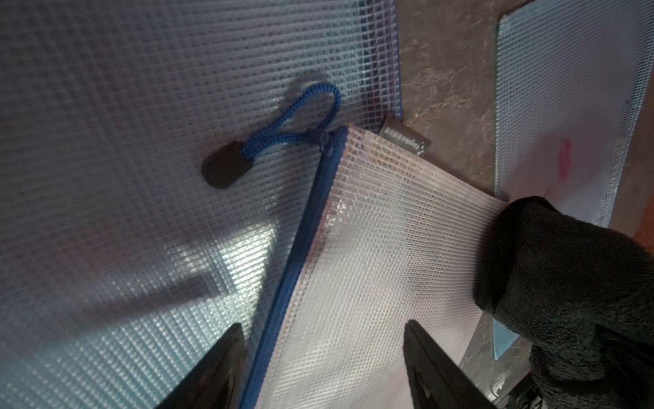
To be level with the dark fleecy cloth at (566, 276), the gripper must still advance 2.2 inches.
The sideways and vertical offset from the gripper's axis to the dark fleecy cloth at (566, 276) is 6.5 inches right and 0.9 inches down.
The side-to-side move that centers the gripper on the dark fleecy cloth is 6.5 inches right.
